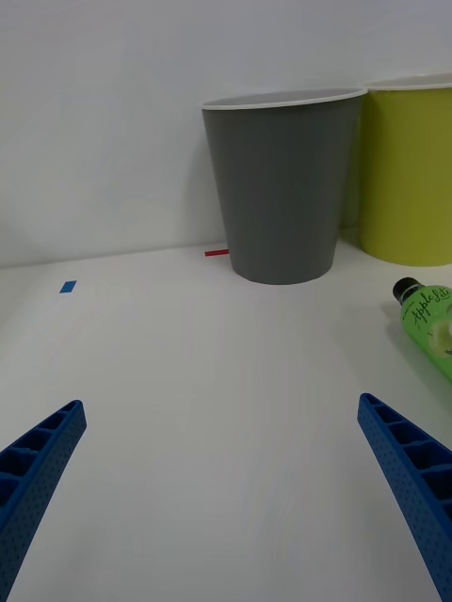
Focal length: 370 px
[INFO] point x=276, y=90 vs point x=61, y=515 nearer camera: Point x=61, y=515
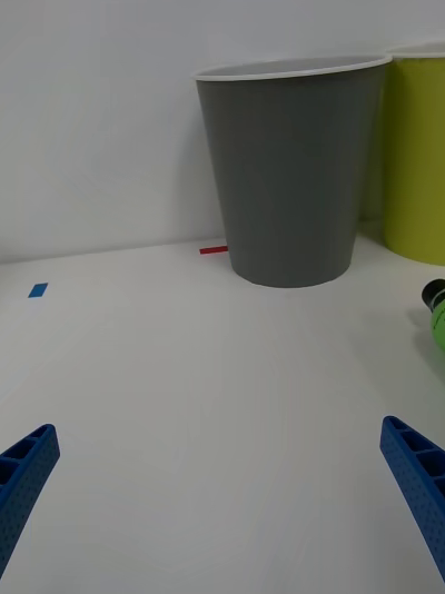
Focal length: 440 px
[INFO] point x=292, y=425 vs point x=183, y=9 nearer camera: Point x=292, y=425
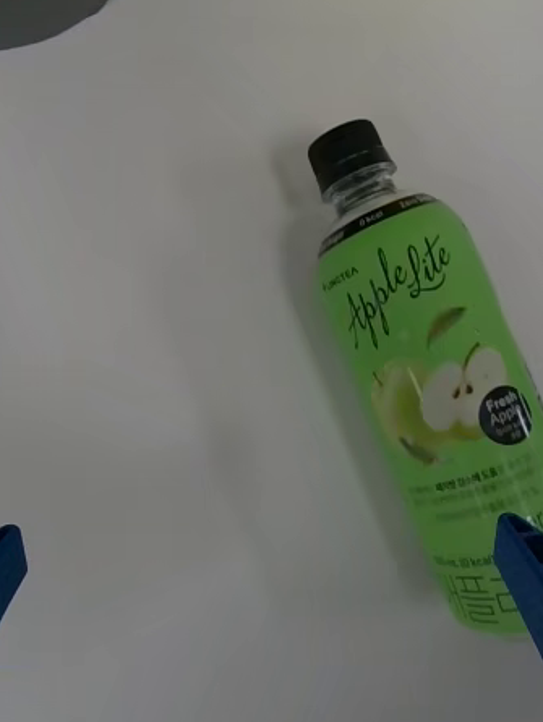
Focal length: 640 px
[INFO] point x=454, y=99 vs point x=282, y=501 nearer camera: Point x=282, y=501
